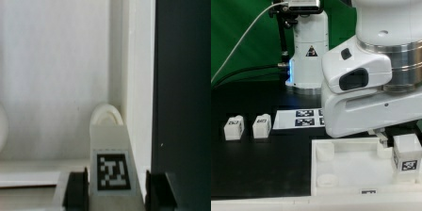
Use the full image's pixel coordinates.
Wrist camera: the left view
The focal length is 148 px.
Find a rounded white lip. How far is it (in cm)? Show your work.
Position in the image: (106, 117)
Opposite edges: (91, 116), (119, 113)
Size in the image = √((119 - 91)² + (116 - 113)²) = 28 px
Physical size ≈ 3.1 cm
Depth = focal length × physical size / size in the image = 148 × 3.1 / 28 = 16.4 cm
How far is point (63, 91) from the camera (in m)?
0.160
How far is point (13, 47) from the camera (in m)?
0.150
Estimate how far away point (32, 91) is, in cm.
15.4
